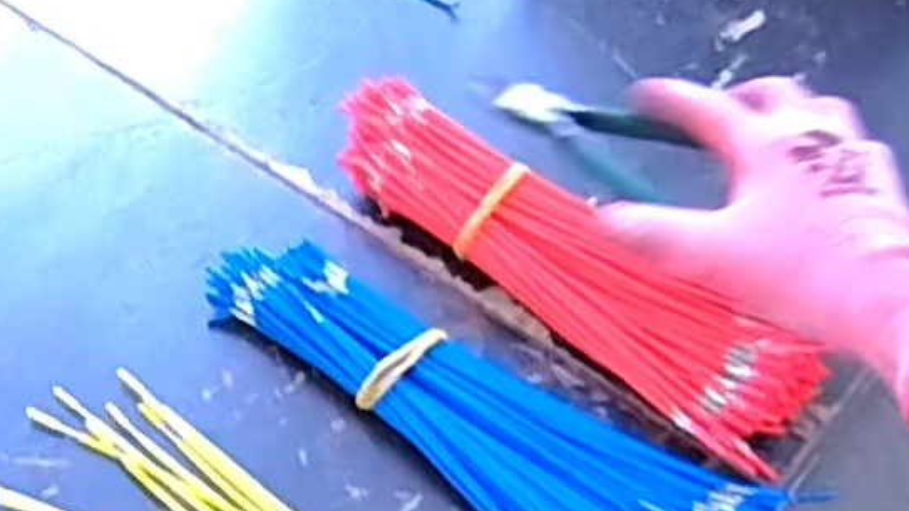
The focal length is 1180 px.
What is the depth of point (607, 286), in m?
0.524
